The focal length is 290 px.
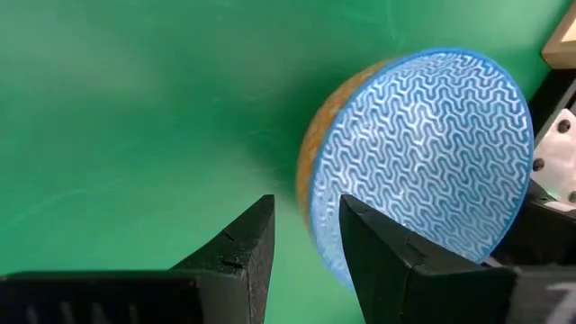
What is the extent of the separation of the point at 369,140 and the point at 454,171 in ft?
0.17

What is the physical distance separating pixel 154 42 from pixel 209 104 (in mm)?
39

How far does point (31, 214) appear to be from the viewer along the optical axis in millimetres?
151

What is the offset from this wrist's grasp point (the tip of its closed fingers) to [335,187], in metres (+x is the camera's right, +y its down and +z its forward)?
(0.015, -0.006, 0.045)

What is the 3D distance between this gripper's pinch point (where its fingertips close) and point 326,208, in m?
0.04

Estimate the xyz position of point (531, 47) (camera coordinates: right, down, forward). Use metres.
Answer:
(0.168, -0.080, 0.200)

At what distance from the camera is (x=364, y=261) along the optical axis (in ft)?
0.28

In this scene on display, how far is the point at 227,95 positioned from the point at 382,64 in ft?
0.27

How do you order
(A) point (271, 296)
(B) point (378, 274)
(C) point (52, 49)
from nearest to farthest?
1. (B) point (378, 274)
2. (C) point (52, 49)
3. (A) point (271, 296)

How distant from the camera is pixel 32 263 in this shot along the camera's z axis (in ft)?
0.52

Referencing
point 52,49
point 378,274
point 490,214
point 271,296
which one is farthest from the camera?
point 271,296

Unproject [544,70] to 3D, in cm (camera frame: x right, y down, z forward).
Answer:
(18.4, -6.7, 20.8)

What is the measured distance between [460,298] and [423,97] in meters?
0.12

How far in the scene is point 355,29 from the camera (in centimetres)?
16.7

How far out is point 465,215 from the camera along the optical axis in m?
0.16

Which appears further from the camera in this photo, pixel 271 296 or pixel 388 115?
pixel 271 296

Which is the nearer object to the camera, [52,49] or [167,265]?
[52,49]

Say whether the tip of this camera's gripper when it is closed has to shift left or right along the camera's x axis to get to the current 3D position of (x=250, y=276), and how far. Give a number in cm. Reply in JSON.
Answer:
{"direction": "left", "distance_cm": 1.8}

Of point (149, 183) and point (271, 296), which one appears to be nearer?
point (149, 183)

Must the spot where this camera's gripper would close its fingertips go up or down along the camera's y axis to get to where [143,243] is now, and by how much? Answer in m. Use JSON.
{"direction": "down", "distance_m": 0.028}

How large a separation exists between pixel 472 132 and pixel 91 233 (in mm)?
212

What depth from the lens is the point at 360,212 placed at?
0.09 metres

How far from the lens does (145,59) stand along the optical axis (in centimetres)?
14.5

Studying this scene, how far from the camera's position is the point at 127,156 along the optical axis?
0.15 metres

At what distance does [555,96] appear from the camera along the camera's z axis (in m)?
0.20

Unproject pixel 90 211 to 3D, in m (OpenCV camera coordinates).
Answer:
(-0.107, 0.026, 0.158)

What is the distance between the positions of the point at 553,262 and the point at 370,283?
162mm
